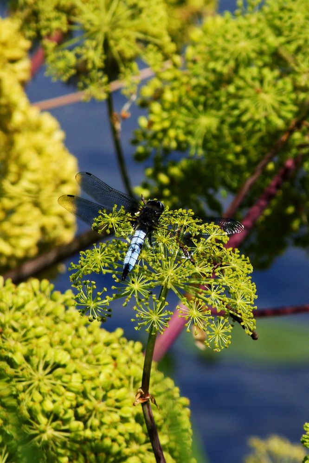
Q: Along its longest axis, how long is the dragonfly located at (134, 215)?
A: 6.5 centimetres
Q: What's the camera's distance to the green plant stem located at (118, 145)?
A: 49.1 centimetres
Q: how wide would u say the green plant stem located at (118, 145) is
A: 0.3 centimetres
